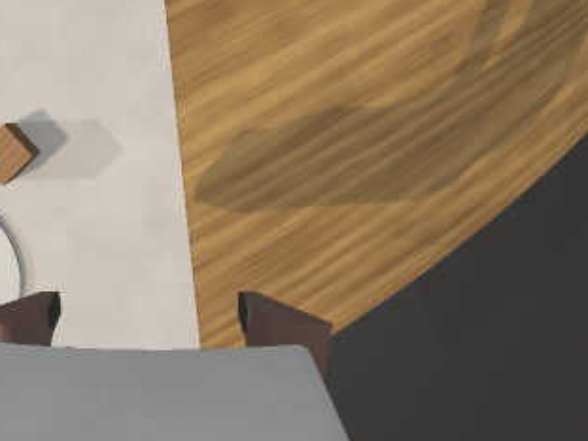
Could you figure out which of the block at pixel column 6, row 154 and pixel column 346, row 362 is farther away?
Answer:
pixel column 346, row 362
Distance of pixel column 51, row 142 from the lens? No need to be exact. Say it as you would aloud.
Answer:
nine inches
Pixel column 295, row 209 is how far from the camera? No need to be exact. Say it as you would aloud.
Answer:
eleven inches
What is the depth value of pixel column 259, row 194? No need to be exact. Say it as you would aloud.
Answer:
ten inches
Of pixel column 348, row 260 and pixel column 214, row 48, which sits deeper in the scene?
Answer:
pixel column 348, row 260
